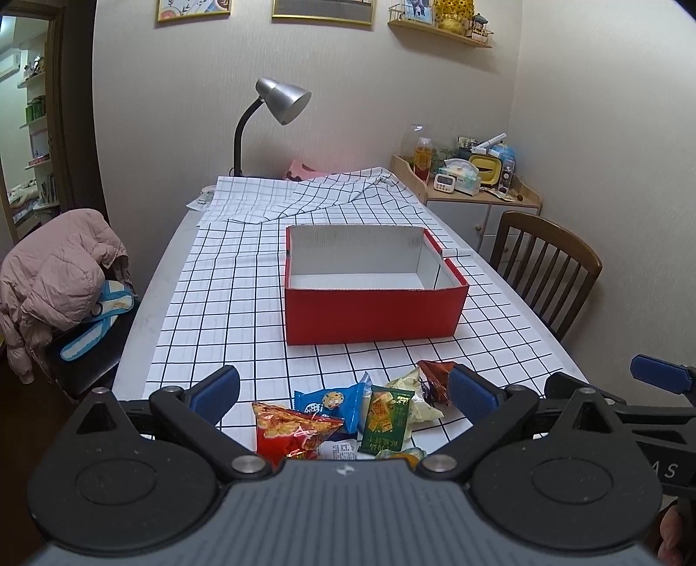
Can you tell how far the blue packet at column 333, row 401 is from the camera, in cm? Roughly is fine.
36

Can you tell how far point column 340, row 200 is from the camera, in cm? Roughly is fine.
104

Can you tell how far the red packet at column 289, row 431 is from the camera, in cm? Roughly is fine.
29

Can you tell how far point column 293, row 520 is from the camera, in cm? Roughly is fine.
4

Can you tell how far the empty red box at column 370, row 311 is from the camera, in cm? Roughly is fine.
47

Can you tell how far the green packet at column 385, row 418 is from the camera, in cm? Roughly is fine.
36

